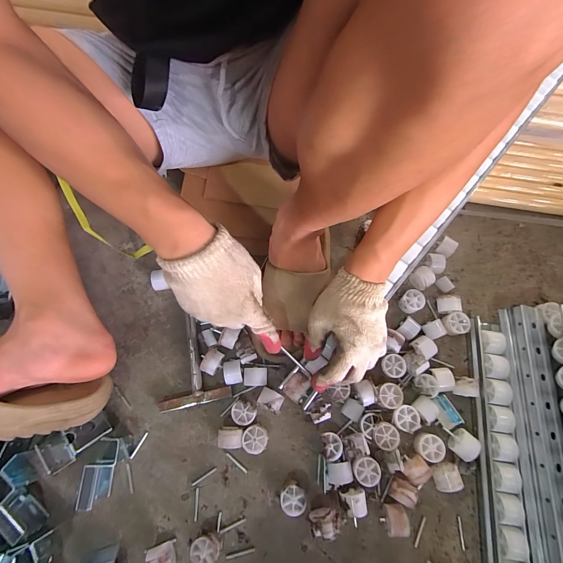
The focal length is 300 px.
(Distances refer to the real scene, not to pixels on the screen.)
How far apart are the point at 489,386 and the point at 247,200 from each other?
48.1 cm

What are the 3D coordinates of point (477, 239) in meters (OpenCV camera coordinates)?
(0.363, -0.078, 0.560)

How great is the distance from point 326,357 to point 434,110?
0.320 meters

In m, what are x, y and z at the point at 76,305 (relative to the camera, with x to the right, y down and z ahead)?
(-0.265, 0.031, 0.392)

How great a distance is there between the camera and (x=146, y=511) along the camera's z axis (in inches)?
16.07

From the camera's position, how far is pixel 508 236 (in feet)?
1.825

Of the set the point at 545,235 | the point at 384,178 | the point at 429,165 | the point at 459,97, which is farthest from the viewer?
the point at 545,235

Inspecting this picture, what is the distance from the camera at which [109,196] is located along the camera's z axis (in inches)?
10.66

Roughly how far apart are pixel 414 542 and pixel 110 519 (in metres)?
0.407

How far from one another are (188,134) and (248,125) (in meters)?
0.108

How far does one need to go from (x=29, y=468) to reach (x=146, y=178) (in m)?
0.439

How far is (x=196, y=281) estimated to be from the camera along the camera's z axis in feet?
0.981

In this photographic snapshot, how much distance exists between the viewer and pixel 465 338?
493 millimetres

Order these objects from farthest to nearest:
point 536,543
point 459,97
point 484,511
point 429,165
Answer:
point 484,511 → point 536,543 → point 429,165 → point 459,97

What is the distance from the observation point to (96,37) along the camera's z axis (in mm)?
399

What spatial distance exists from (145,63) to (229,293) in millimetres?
285

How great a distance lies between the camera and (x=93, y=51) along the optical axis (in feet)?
1.313

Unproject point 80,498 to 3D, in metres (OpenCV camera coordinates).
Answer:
(-0.247, 0.267, 0.372)

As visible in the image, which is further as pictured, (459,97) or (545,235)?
(545,235)

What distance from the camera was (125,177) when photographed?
266 mm

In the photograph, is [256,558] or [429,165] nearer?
[429,165]

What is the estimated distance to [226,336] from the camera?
0.452 m
